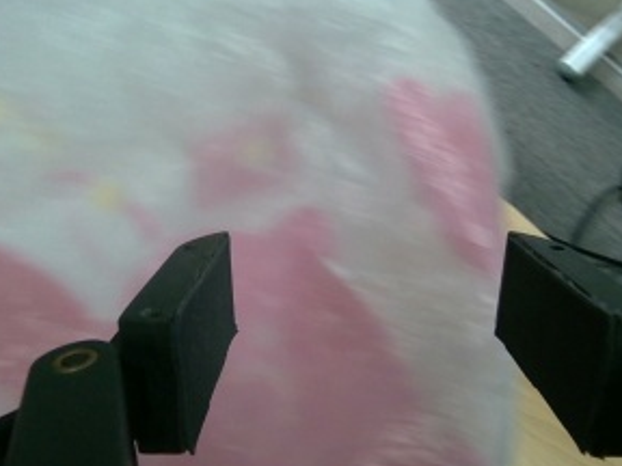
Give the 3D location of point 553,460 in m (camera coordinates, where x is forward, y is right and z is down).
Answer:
(0.360, 0.192, 0.180)

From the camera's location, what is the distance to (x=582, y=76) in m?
1.376

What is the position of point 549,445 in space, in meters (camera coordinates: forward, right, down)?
(0.363, 0.190, 0.169)

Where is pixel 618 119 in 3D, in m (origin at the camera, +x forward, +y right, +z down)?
(1.346, 0.904, -0.333)

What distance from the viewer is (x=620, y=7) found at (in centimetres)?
147.2

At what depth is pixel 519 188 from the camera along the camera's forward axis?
1.199m

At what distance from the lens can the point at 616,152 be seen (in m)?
1.301

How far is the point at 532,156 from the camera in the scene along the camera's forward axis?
1243mm

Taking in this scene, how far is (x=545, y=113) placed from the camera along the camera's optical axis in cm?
130.3

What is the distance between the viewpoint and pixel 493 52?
134.7 cm

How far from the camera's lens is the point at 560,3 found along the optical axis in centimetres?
146.8

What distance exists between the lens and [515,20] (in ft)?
4.625
